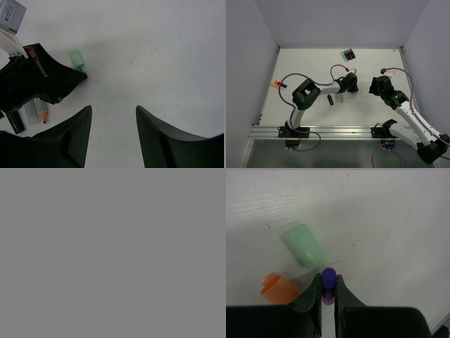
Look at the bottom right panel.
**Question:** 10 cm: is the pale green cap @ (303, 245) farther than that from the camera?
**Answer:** yes

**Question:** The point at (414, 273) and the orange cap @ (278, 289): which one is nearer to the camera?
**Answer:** the orange cap @ (278, 289)

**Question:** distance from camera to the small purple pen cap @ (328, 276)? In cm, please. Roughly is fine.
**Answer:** 13 cm

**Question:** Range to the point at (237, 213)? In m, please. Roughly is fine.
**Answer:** 0.11 m

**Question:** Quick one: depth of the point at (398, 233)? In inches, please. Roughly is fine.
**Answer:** 8 in

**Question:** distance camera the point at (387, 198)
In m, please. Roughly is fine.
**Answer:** 0.19 m

